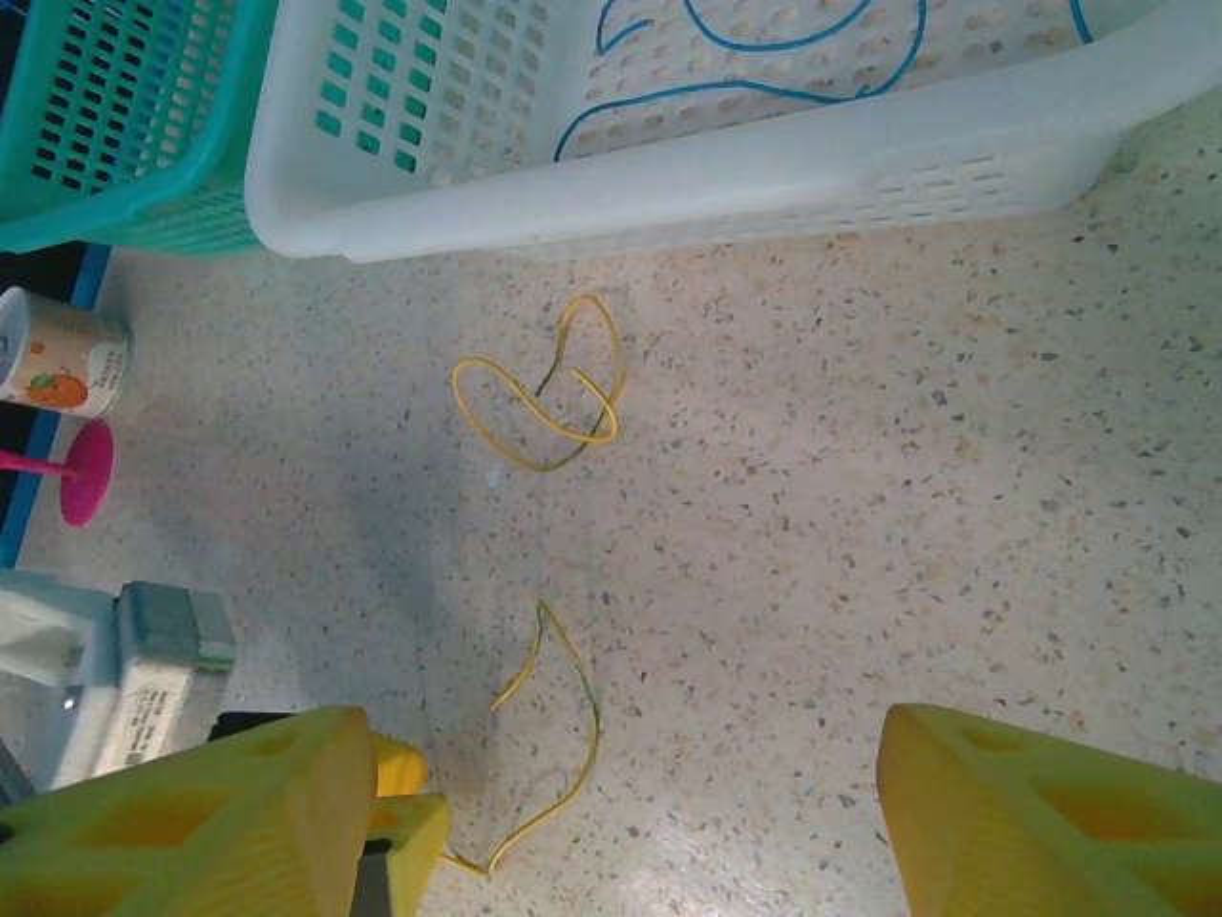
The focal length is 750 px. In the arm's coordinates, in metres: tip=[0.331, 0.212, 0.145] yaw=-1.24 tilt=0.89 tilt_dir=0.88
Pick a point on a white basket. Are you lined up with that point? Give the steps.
White basket: pixel (669, 180)
Where the gripper would land, going straight down: (892, 701)
Error right in the picture ≈ -0.004 m
Error up in the picture ≈ 0.098 m
Picture right, in the arm's axes = (cos(yaw), sin(yaw)) = (cos(-1.24), sin(-1.24)) = (0.325, -0.946)
Picture up, in the arm's axes = (-sin(yaw), cos(yaw)) = (0.946, 0.325)
Move = error right × picture right + error up × picture up = -0.004 × (0.325, -0.946) + 0.098 × (0.946, 0.325) = (0.091, 0.036) m
Goal = tip + move = (0.331, 0.212) + (0.091, 0.036) = (0.422, 0.248) m
Length of the move = √(0.091² + 0.036²) = 0.098 m
Lined up (within 0.02 m)? 0.098 ≥ 0.02, so no
